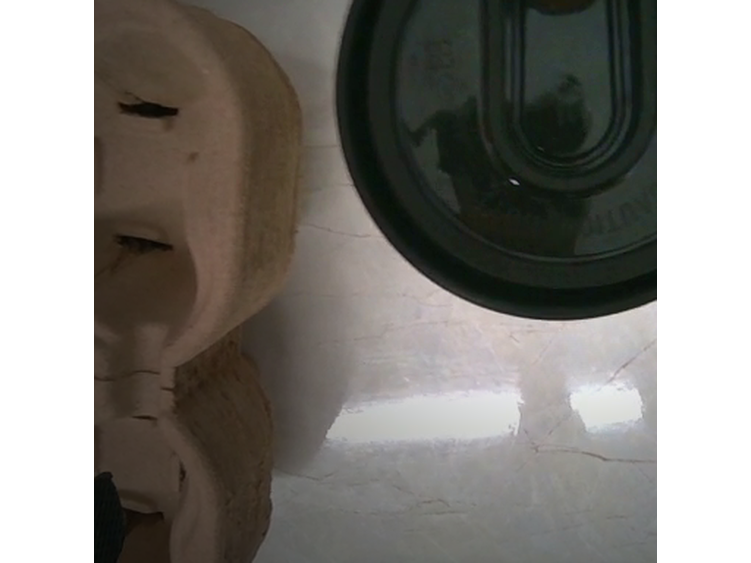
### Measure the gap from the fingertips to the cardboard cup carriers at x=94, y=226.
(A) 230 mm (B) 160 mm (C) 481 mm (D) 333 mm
B

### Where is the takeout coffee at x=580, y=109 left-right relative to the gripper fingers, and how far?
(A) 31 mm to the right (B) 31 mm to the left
A

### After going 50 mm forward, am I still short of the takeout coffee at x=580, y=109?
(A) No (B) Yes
A

